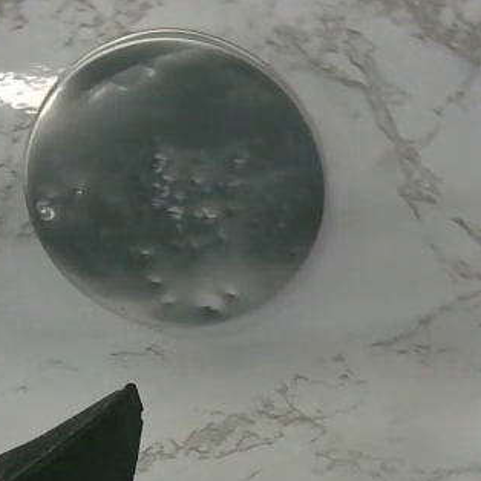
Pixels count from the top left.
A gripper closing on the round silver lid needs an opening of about 8.4cm.
